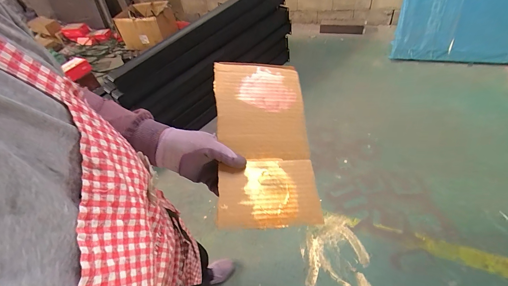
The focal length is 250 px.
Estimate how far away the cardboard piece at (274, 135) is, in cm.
42.3
